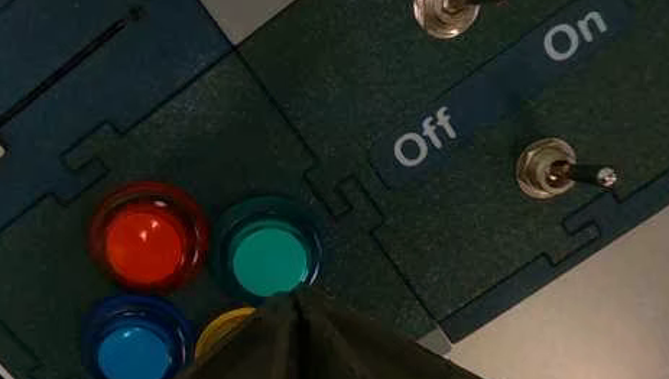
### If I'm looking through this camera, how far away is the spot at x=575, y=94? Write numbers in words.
eighteen centimetres

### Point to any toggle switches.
x=455, y=2

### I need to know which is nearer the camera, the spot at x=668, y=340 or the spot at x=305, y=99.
the spot at x=305, y=99

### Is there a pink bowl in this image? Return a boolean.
false

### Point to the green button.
x=273, y=258

